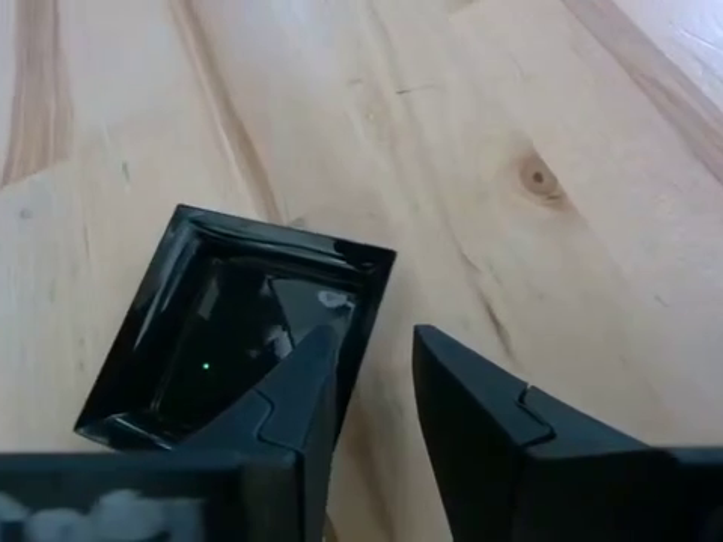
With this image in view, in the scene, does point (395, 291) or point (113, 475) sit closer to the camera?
point (113, 475)

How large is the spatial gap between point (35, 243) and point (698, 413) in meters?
0.19

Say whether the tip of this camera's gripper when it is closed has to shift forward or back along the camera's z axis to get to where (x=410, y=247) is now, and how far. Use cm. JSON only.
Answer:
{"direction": "forward", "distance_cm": 2.1}

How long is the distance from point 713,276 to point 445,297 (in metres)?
0.06

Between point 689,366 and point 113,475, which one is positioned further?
point 689,366

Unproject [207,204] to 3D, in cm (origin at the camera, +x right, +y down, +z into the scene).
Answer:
(-4.8, -2.1, 14.9)

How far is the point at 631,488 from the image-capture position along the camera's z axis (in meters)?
0.04

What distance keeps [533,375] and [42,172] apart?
173 mm

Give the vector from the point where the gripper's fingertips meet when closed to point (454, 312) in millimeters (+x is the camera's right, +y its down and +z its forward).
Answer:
(17, -8, 13)

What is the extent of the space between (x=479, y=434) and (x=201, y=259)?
91 millimetres

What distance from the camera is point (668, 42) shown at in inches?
5.45

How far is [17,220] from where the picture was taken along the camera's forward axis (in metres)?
0.16

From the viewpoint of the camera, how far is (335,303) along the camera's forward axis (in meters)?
0.12

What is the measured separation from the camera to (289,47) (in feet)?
0.55

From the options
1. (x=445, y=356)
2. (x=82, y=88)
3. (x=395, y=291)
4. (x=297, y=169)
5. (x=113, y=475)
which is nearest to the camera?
(x=113, y=475)

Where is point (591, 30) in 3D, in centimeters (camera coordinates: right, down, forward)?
(6.7, -7.0, 14.5)

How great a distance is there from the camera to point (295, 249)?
0.13 meters

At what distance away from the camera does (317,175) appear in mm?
145

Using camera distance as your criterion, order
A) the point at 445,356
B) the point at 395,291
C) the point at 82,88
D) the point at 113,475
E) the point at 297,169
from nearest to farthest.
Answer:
the point at 113,475 < the point at 445,356 < the point at 395,291 < the point at 297,169 < the point at 82,88

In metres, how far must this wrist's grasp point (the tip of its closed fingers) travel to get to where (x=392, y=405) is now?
0.02

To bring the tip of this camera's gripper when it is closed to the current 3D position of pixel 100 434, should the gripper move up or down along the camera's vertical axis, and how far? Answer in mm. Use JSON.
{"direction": "down", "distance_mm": 20}

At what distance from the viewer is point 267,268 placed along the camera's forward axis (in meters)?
0.13

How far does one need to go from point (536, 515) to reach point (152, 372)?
99mm

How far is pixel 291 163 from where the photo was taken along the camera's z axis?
14.9 centimetres

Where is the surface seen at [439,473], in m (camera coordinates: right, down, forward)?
(0.014, 0.037, 0.090)

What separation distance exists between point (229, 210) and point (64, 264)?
0.190 feet

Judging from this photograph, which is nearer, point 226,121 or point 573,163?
point 573,163
